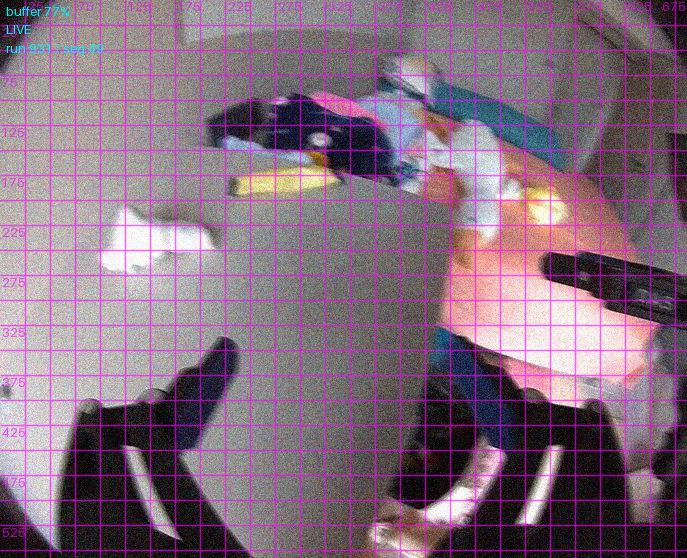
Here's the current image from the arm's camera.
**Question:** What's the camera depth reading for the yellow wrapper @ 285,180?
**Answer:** Looks like 0.316 m.

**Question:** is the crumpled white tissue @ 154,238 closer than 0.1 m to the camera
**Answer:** Nope.

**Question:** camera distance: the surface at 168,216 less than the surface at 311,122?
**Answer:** Yep.

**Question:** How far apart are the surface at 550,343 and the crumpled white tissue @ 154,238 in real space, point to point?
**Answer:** It's about 1.198 m.

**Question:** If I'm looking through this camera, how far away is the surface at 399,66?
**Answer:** About 1.271 m.

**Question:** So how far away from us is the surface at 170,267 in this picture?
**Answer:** Roughly 0.243 m.

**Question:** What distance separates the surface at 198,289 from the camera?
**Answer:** Around 0.231 m.

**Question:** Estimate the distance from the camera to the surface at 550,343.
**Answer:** Around 0.789 m.

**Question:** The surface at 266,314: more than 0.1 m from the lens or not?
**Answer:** Yep.

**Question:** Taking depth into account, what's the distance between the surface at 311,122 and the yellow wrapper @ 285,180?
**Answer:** Best guess: 0.298 m.

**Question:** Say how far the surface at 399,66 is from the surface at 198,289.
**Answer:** approx 1.753 m

